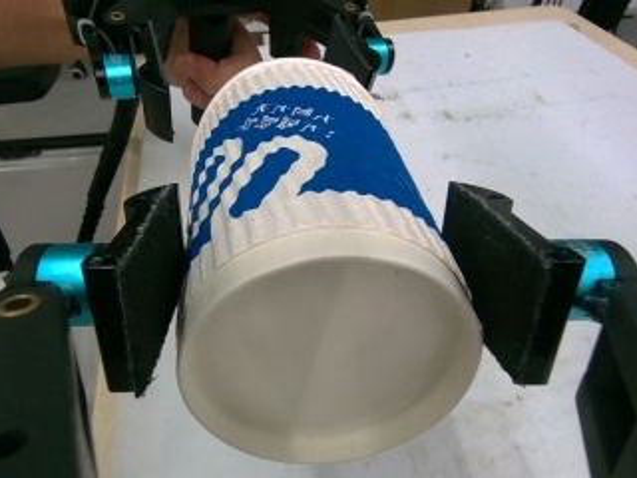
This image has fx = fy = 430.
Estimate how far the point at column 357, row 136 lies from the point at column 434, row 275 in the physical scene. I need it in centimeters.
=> 3.8 centimetres
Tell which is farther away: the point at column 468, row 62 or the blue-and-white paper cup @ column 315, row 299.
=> the point at column 468, row 62
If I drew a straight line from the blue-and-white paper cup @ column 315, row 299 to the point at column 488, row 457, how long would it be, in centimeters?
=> 18.5 centimetres
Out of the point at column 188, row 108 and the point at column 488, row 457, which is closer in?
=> the point at column 488, row 457
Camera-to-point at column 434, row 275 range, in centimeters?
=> 7.2 centimetres
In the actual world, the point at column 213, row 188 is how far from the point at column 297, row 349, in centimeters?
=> 3.6 centimetres
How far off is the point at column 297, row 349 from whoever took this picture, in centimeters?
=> 7.7 centimetres
